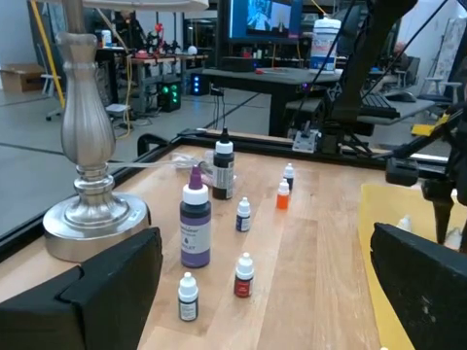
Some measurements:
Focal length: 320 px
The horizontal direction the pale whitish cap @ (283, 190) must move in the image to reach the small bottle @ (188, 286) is left.
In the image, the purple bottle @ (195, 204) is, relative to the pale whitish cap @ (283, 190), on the left.
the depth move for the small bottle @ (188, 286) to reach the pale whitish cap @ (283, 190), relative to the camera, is farther
